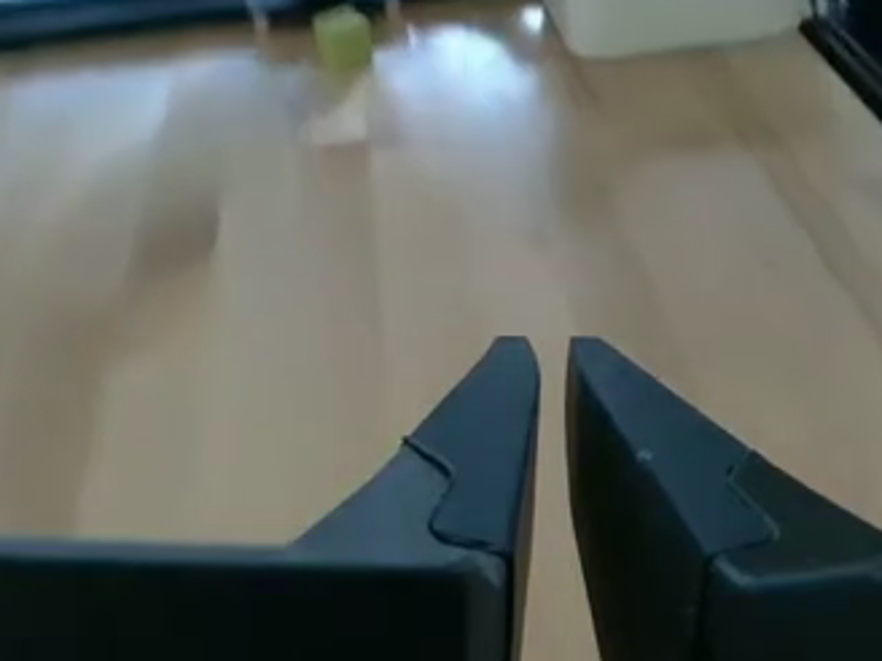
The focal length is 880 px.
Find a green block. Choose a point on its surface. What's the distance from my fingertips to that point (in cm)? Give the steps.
Where the fingertips would meet: pixel (550, 379), depth ≈ 11.0 cm
Green block: pixel (340, 25), depth ≈ 64.2 cm
Forward = object depth - fingertip depth = 64.2 - 11.0 = 53.2 cm
Right of the fingertips ≈ -10.6 cm
Down from the fingertips ≈ -16.7 cm
Distance = √(forward² + right² + down²) = √(53.2² + (-10.6)² + (-16.7)²) = 56.8 cm
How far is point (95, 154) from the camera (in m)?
0.59
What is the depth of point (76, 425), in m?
0.42
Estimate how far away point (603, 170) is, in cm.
54.1
